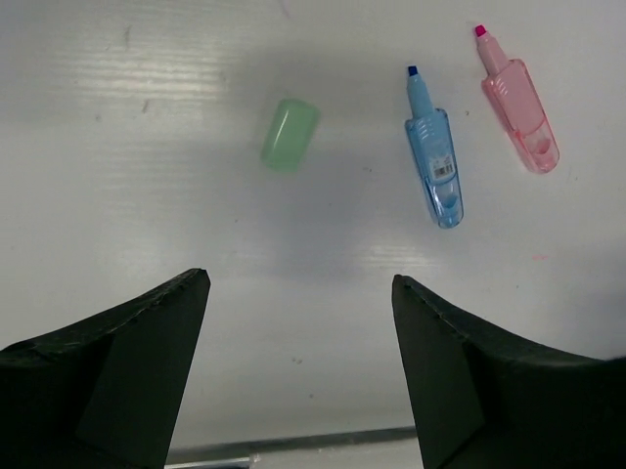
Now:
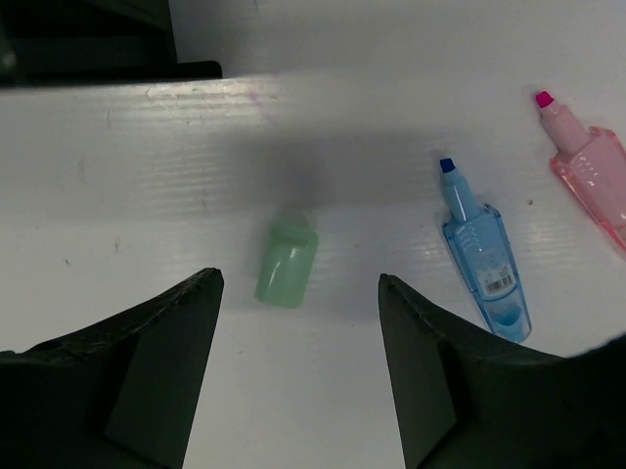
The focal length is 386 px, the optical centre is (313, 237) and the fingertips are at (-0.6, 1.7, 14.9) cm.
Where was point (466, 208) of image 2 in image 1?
[424, 105]
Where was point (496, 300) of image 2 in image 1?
[441, 184]
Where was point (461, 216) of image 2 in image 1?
[420, 111]
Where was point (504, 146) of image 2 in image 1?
[452, 65]
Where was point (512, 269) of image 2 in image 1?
[453, 160]
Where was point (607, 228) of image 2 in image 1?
[517, 135]
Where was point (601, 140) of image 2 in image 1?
[514, 66]
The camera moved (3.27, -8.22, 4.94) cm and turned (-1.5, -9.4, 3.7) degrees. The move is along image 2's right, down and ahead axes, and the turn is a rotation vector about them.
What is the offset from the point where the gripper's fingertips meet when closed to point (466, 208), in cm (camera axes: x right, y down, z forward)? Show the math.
Same point in image 1: (424, 105)
Lens distortion: small
Without the rotation = (424, 105) rotated by (1.5, 9.4, -3.7) degrees = (488, 75)
Parallax in y = 75 - 208 = -133 px
Pixels from centre = 75 - 237 = -162 px
Depth = (focal length · move down - pixels from centre · move ahead) / parallax = (386 · (-8.22) - (-162) · 4.94) / (-133) = (-3172.92 - (-800.28)) / (-133) = -2372.64 / (-133) = 17.8 cm
Right of the camera = (x - centre x) · depth / focal length = (466 - 313) · 17.8 / 386 = 7.1 cm
Down from the camera = (y - centre y) · depth / focal length = (208 - 237) · 17.8 / 386 = -1.3 cm
Offset = (right, down, depth) - fingertips = (7.1, -1.3, 17.8) - (-0.6, 1.7, 14.9) = (7.7, -3.0, 2.9) cm
Between the fingers? no
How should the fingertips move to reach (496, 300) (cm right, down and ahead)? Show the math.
Same point in image 1: (441, 184)
Lens distortion: small
Without the rotation = (441, 184) rotated by (1.5, 9.4, -3.7) degrees = (512, 159)
Parallax in y = 159 - 300 = -141 px
Pixels from centre = 159 - 237 = -78 px
Depth = (focal length · move down - pixels from centre · move ahead) / parallax = (386 · (-8.22) - (-78) · 4.94) / (-141) = (-3172.92 - (-385.32)) / (-141) = -2787.6 / (-141) = 19.8 cm
Right of the camera ≈ 9.5 cm
Down from the camera ≈ 3.2 cm
Offset = (right, down, depth) - fingertips = (9.5, 3.2, 19.8) - (-0.6, 1.7, 14.9) = (10.1, 1.5, 4.9) cm
Between the fingers? no
